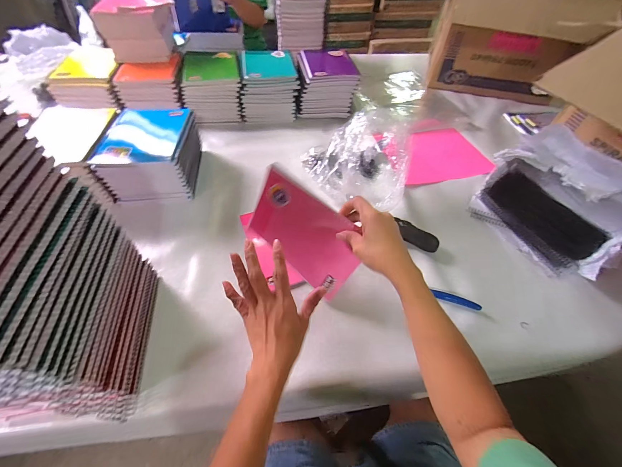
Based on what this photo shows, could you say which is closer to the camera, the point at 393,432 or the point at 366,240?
the point at 366,240

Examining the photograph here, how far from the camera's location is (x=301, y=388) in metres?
0.412

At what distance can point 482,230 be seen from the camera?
0.569 metres

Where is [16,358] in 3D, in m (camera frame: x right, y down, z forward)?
(-0.236, 0.100, 0.219)

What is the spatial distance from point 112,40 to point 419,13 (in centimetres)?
147.1

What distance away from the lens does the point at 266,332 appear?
1.069 feet

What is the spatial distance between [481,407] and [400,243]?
19.0cm

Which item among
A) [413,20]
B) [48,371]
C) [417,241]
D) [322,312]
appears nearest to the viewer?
[48,371]

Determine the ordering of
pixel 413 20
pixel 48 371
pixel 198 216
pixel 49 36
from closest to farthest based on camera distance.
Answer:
1. pixel 48 371
2. pixel 198 216
3. pixel 49 36
4. pixel 413 20

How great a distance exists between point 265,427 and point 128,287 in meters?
0.266

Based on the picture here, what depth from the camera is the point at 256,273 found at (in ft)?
1.114

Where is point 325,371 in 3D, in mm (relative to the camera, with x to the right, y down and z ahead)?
(22, 212, 420)

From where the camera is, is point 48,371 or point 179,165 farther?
point 179,165

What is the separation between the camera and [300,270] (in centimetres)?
47.5

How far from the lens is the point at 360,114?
20.12 inches

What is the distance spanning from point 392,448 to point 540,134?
2.203ft

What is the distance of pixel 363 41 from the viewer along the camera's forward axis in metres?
1.630

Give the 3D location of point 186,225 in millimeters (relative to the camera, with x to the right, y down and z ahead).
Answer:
(-261, -17, 574)

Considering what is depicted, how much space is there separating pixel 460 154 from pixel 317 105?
1.393 ft

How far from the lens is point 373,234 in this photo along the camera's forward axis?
13.64 inches

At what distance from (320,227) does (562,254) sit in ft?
1.609

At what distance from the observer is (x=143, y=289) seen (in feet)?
1.396

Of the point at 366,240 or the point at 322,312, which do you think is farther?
the point at 322,312
